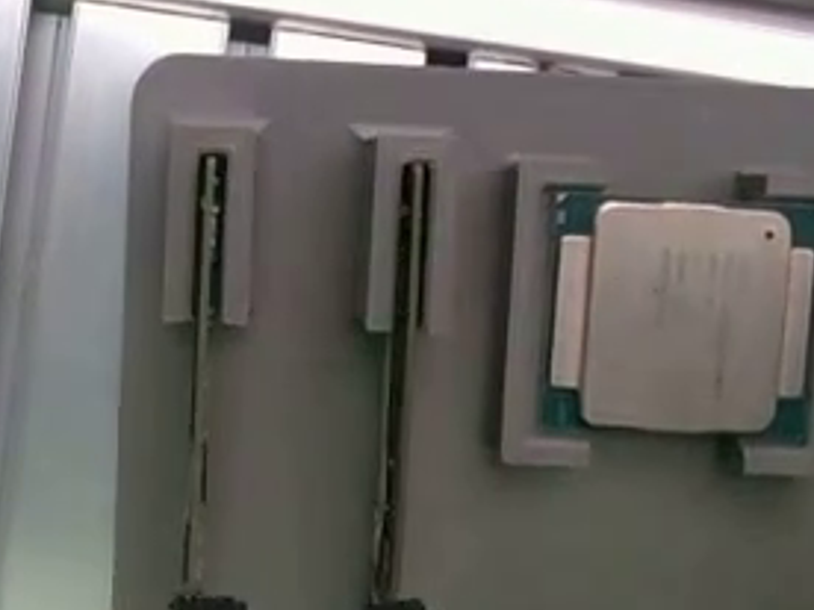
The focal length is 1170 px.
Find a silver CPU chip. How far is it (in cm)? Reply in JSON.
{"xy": [688, 281], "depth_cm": 21.6}
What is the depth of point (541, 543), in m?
0.231
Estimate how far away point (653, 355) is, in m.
0.217
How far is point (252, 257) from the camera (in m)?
0.226
